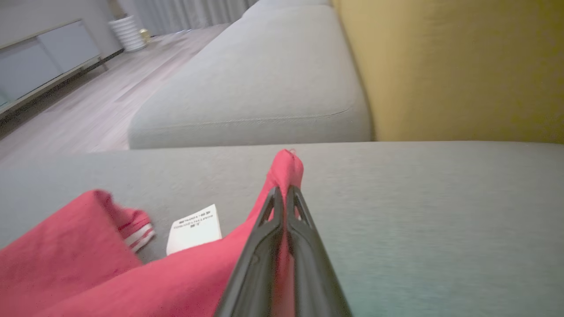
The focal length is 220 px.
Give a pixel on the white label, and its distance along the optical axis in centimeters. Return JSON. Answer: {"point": [195, 228], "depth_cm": 20}
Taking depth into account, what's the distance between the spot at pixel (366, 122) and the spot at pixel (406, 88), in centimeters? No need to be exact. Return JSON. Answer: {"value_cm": 12}
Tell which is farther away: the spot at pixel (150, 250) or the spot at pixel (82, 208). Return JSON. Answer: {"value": "spot at pixel (150, 250)"}
